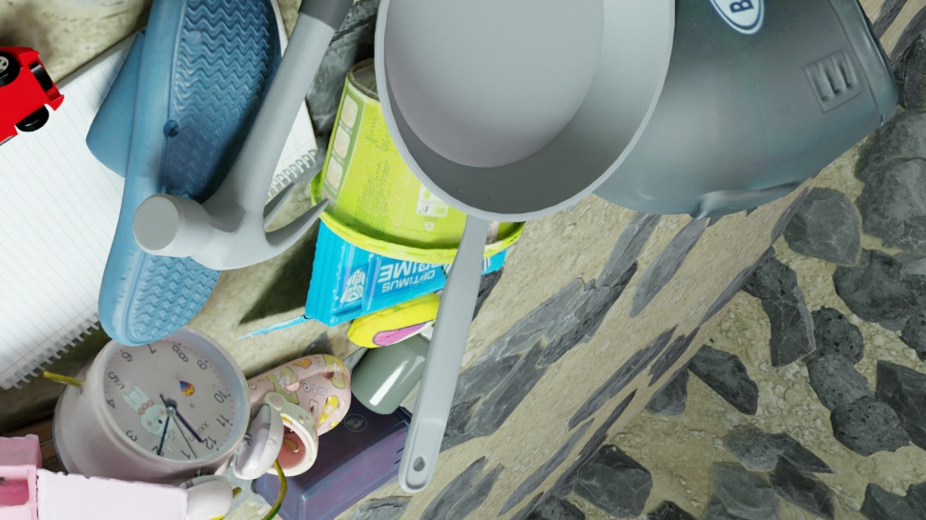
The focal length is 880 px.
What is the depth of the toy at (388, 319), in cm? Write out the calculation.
Edge pixels: (348, 339), (438, 307)
Actual span ≈ 9.1 cm
Span in the image = √((438 − 348)² + (339 − 307)²) = 96 px
Depth = focal length × actual span / span in the image = 880 × 9.1 / 96 = 83.4 cm
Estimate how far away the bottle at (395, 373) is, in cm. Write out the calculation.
Edge pixels: (420, 333), (363, 405)
Actual span ≈ 9.5 cm
Span in the image = √((420 − 363)² + (405 − 333)²) = 92 px
Depth = focal length × actual span / span in the image = 880 × 9.5 / 92 = 90.9 cm
